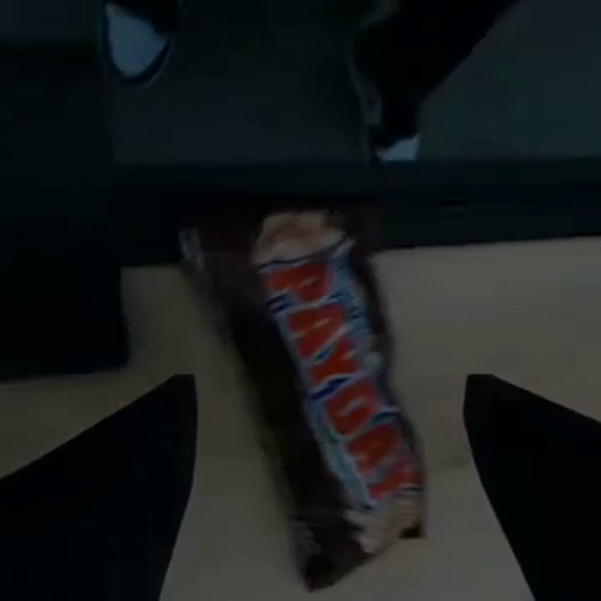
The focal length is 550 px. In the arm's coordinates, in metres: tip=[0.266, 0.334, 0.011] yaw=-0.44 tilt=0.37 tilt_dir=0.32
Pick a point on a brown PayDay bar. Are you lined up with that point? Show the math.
Brown PayDay bar: at (328, 393)
Going straight down, the gripper lands at: (322, 384)
Offset right in the picture ≈ 0.001 m
Offset up in the picture ≈ -0.003 m
Picture right, in the arm's axes = (cos(yaw), sin(yaw)) = (cos(-0.44), sin(-0.44)) = (0.905, -0.426)
Picture up, in the arm's axes = (-sin(yaw), cos(yaw)) = (0.426, 0.905)
Move = offset right × picture right + offset up × picture up = 0.001 × (0.905, -0.426) + (-0.003) × (0.426, 0.905) = (0.000, -0.003) m
New position = tip + move = (0.266, 0.334) + (0.000, -0.003) = (0.266, 0.331) m
Length of the move = √(0.000² + (-0.003)²) = 0.003 m
Lined up (within 0.02 m)? 0.003 < 0.02, so yes
